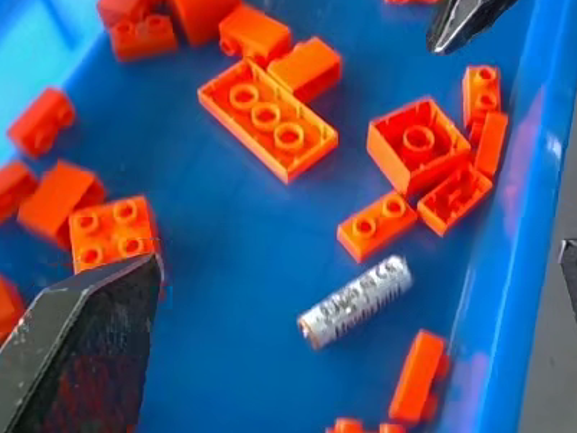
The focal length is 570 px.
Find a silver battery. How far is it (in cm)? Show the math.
Pixel: (366, 294)
Edges: (305, 336), (407, 266)
Apparent span = sqrt((407 - 305)**2 + (336 - 266)**2) = 124 px
Actual span ~ 4.5 cm
Distance = focal length * actual span / apparent span = 570 * 4.5 / 124 = 20.7 cm
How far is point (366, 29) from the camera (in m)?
0.280
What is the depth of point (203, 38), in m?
0.278
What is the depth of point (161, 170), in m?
0.246
